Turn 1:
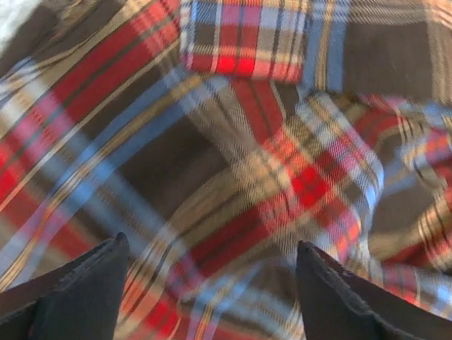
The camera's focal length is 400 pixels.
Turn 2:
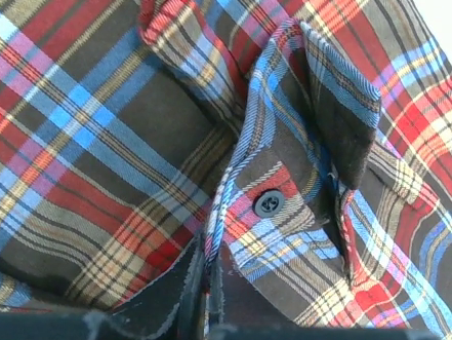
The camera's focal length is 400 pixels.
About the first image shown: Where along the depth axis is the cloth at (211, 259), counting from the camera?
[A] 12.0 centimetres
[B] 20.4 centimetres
B
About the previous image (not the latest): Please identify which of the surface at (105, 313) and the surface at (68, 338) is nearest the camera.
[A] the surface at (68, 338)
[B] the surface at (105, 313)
A
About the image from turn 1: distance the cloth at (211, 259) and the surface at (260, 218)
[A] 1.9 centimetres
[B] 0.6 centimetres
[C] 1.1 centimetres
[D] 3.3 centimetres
D
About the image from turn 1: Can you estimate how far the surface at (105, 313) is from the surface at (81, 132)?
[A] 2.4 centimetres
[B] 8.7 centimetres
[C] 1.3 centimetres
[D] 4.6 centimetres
B
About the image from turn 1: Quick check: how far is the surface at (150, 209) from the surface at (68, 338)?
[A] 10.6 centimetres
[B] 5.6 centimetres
A
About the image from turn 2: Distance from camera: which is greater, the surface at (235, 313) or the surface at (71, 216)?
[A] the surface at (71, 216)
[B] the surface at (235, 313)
A
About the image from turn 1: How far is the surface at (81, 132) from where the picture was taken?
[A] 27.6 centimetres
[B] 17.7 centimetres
B
